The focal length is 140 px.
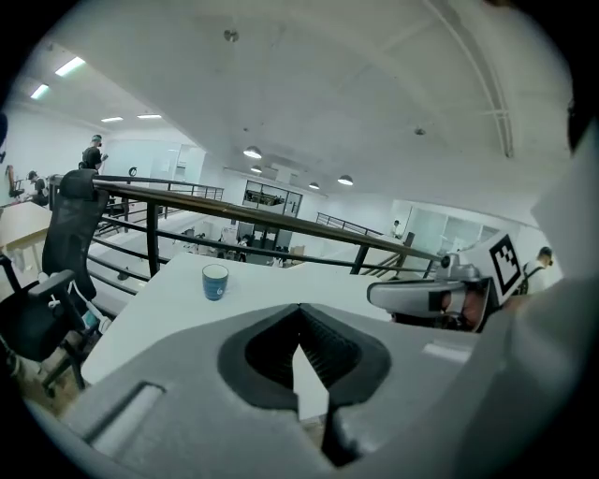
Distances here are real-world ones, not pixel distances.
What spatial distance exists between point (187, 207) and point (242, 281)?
0.49 m

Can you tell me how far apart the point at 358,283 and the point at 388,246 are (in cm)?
55.9

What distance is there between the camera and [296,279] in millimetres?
677

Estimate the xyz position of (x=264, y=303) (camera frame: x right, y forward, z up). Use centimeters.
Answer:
(-12.3, 45.1, -22.6)

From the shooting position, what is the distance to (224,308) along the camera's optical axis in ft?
1.23

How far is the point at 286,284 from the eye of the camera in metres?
0.60

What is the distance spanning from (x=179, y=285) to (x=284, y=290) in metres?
0.39

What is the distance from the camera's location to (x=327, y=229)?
2.935 ft

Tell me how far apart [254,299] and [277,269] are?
266mm

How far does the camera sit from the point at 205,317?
1.034 ft

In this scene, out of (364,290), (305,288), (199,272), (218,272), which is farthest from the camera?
(364,290)

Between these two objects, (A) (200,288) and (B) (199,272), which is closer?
(A) (200,288)

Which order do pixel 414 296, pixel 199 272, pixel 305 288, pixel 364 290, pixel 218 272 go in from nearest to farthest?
pixel 414 296, pixel 218 272, pixel 199 272, pixel 305 288, pixel 364 290

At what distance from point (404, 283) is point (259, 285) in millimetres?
515

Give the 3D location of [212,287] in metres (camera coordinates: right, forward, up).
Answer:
(-0.257, 0.365, -0.147)

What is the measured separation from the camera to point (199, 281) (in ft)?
1.44

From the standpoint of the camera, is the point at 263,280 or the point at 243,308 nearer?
the point at 243,308

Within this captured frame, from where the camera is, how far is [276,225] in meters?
0.78

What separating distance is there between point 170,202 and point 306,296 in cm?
81.8

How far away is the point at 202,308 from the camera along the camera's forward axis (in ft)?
1.11

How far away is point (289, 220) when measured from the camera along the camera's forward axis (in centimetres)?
80.1

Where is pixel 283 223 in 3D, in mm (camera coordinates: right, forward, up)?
(-95, 781, 82)

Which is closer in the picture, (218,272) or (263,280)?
(218,272)
